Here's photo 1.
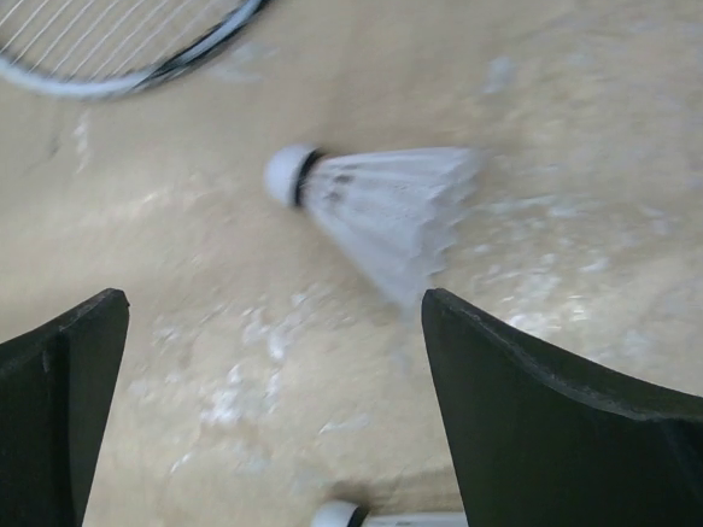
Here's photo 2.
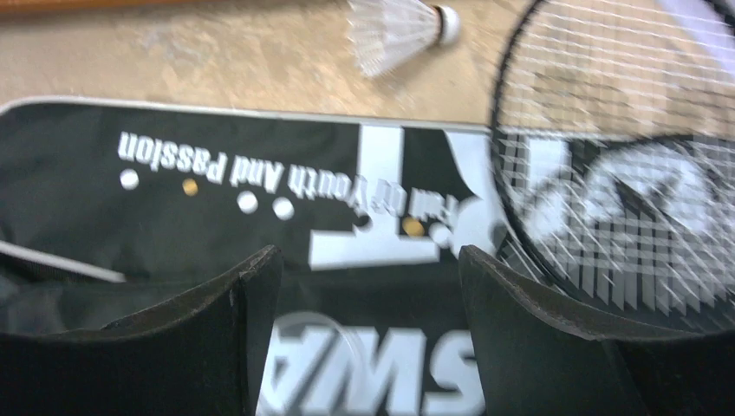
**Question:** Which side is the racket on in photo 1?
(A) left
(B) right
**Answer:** A

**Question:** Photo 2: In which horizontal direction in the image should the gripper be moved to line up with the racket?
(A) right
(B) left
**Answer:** A

